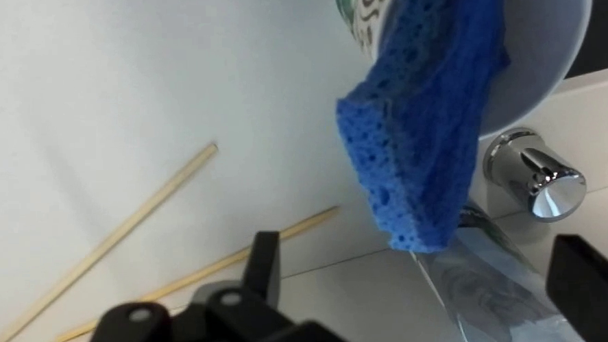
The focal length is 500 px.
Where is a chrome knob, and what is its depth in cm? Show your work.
Position in the image: (534, 173)
Edges: (514, 200), (554, 152)
Span in the image = √((554 - 514)² + (200 - 152)²) = 62 px
Real span ≈ 4.2 cm
Distance from the camera = focal length × real span / span in the image = 500 × 4.2 / 62 = 33.9 cm
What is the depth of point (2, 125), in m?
0.271
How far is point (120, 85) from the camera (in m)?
0.275
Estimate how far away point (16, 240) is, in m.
0.311
